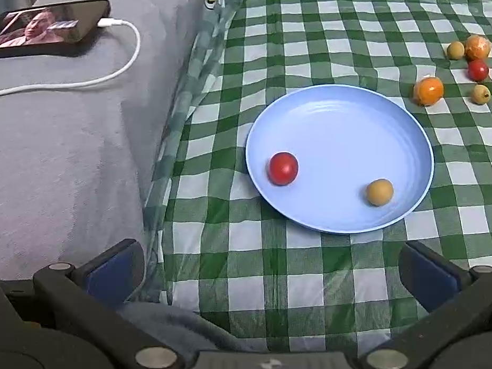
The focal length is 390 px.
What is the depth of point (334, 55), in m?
0.526
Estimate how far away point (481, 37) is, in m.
0.508
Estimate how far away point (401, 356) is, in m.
0.059
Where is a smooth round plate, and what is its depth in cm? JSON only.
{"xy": [412, 134], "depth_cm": 41.9}
